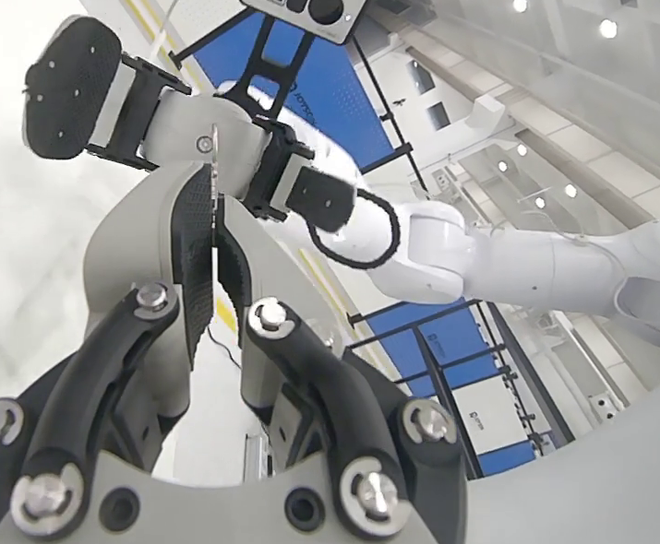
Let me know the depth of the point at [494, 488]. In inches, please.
approx. 18.5 inches

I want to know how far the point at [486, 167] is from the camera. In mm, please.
approx. 6454 millimeters

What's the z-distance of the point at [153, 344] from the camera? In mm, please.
approx. 84 millimeters

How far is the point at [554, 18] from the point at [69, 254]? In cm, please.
approx. 693.3 centimeters

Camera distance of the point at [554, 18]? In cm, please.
approx. 572.1 centimeters

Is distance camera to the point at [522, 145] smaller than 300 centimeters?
no

